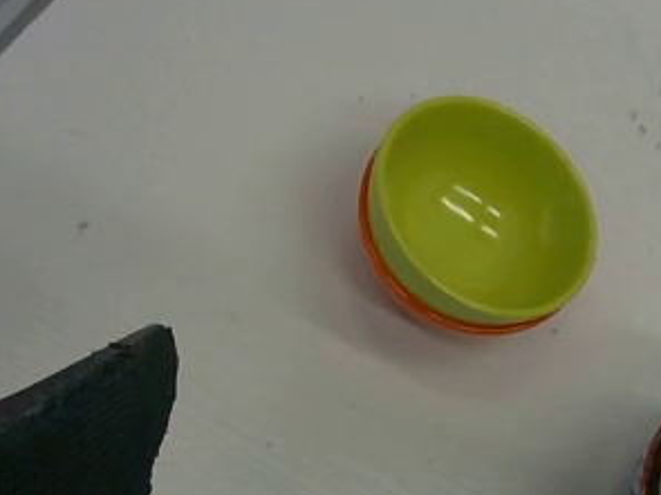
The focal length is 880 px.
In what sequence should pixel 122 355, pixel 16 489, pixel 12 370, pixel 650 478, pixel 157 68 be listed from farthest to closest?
pixel 157 68 > pixel 12 370 > pixel 650 478 > pixel 122 355 > pixel 16 489

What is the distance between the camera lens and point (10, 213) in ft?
1.37

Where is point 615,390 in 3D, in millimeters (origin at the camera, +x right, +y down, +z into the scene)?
(147, 74, 436)

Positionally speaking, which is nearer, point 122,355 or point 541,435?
point 122,355

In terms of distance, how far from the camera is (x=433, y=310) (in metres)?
0.37

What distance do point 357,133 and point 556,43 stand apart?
146 mm

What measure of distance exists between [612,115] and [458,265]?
0.16m

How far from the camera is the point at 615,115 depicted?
505 millimetres

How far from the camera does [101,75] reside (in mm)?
452

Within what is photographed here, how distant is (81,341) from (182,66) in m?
0.15

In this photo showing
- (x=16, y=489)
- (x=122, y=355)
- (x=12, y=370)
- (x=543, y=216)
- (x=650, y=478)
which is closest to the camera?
(x=16, y=489)

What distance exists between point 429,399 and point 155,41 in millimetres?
228

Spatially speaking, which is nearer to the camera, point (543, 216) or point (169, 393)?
point (169, 393)

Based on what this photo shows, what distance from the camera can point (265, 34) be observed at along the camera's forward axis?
18.86 inches

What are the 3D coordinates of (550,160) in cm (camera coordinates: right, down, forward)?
(10.6, -4.2, 41.3)

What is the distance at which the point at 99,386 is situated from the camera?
134 millimetres

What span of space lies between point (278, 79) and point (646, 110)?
0.22 metres

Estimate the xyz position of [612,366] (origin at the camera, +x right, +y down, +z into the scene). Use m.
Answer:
(0.147, 0.062, 0.441)

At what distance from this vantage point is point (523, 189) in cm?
42.3

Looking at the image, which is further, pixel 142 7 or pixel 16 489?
pixel 142 7

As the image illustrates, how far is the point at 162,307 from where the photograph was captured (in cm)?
41.1

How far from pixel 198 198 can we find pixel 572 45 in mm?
247

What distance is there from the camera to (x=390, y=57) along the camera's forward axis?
48.9 cm
